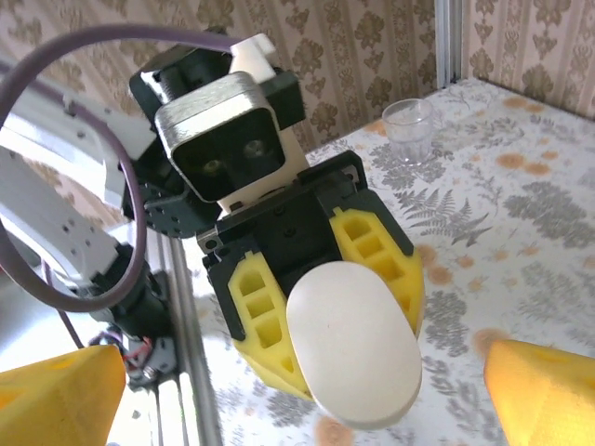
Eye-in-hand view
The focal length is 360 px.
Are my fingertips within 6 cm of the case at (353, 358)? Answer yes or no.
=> yes
